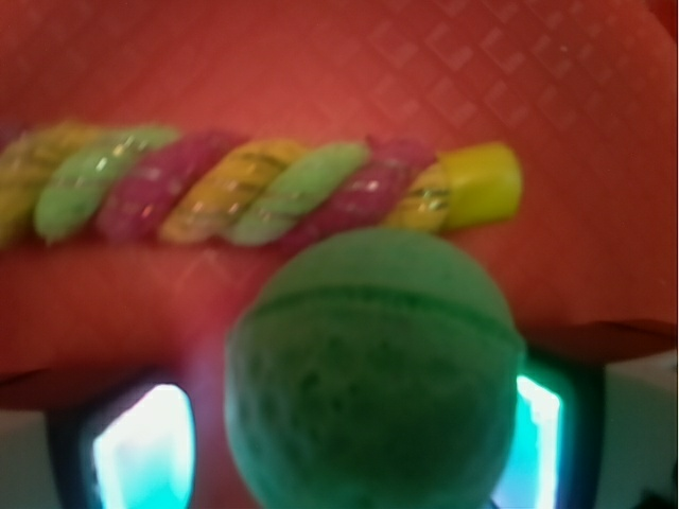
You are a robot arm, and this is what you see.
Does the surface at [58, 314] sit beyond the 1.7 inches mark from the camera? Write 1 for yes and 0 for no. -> 1
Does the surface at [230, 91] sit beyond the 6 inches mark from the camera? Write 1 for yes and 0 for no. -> 0
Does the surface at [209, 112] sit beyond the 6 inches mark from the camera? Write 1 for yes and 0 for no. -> 0
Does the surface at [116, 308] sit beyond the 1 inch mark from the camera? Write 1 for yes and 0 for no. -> 1
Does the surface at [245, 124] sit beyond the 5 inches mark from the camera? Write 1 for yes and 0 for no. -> 0
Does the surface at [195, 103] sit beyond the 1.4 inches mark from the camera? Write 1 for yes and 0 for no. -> 1
